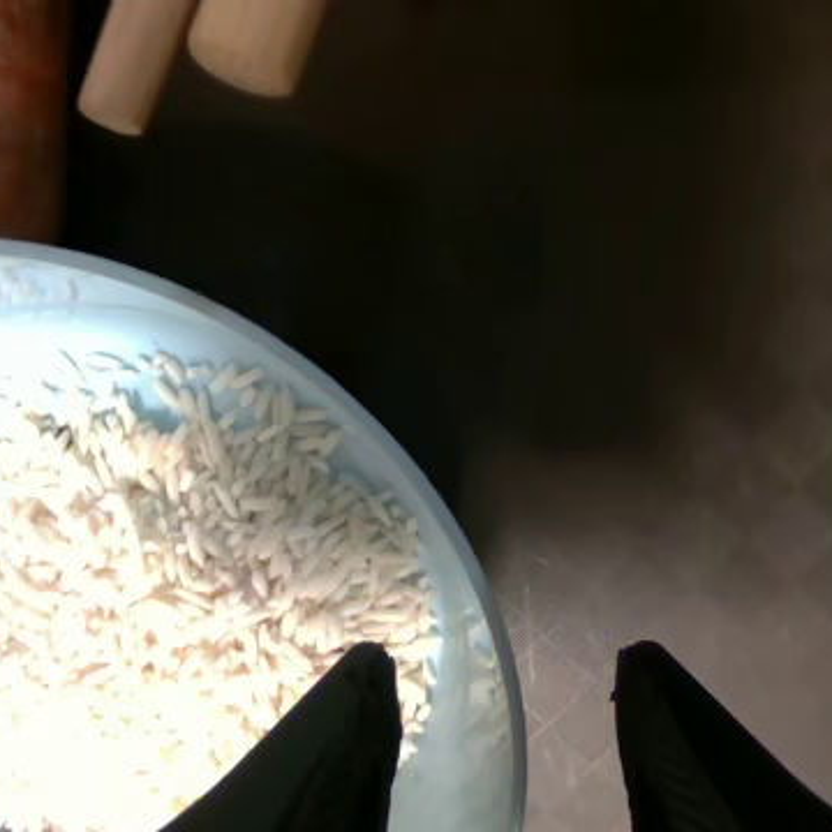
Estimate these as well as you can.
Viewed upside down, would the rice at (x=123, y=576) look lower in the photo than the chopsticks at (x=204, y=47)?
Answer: No.
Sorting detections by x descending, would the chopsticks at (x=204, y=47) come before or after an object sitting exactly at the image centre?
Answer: After.
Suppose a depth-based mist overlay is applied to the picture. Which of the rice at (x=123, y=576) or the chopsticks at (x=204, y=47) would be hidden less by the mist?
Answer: The chopsticks.
